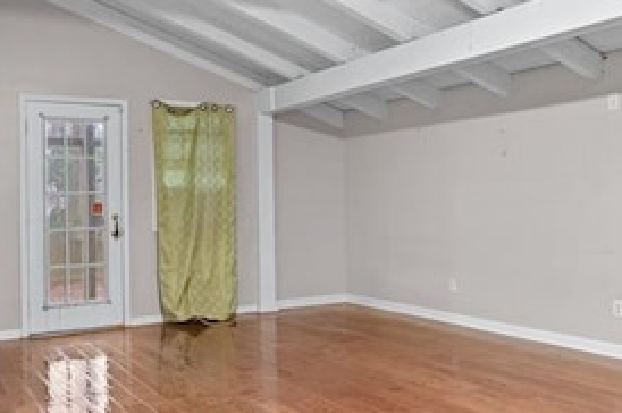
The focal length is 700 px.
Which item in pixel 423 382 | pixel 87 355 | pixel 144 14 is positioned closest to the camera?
pixel 423 382

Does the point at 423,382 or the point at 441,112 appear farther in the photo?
the point at 441,112

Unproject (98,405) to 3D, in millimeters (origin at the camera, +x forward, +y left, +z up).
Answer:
(4102, 1265, -1186)

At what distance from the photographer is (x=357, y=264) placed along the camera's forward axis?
26.4 feet

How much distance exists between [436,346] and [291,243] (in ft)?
8.57

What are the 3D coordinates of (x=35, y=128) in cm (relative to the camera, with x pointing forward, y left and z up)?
(635, 251, 71)

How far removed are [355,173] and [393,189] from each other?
2.42 feet

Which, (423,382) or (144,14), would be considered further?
(144,14)

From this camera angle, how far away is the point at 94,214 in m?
6.64

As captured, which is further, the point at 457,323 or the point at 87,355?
the point at 457,323

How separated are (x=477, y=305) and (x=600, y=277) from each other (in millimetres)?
1334

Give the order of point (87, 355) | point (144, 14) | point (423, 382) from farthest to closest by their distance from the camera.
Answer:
1. point (144, 14)
2. point (87, 355)
3. point (423, 382)

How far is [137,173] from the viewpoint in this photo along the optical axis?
681 centimetres

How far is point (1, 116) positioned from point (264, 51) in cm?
244

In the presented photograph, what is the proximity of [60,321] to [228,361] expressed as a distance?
6.85 feet

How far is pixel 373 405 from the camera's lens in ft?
13.3

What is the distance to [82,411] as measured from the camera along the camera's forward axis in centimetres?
397

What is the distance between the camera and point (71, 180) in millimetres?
6543

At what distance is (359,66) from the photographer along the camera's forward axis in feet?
19.8

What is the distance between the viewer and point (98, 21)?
667 centimetres

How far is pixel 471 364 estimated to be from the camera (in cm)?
503

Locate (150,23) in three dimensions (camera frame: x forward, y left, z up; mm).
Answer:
(6779, 1548, 1758)

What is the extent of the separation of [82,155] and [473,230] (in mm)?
3740
